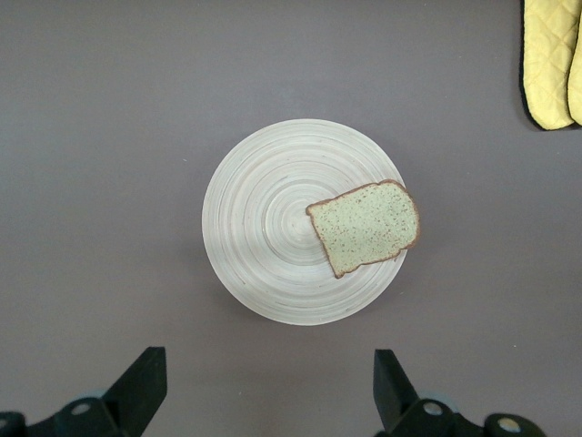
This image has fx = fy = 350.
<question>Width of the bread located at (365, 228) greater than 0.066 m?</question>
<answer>yes</answer>
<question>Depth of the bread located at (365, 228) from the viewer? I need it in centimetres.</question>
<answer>~49.8 cm</answer>
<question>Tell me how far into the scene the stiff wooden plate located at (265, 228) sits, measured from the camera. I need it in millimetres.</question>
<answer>~533 mm</answer>
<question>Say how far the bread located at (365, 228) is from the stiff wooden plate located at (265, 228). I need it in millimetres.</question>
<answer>~148 mm</answer>
